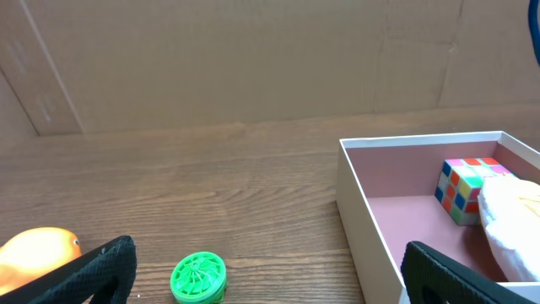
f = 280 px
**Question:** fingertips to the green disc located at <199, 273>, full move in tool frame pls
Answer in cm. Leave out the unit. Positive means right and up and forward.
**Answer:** [-6.5, -13.7, 10.5]

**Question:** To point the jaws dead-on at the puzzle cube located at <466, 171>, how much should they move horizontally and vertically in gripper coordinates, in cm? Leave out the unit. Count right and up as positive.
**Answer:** [22.0, -8.1]

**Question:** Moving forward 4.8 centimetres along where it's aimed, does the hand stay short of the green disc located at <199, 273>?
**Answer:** yes

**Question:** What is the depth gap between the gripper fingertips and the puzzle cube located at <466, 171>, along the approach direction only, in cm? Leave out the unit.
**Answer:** 19.4

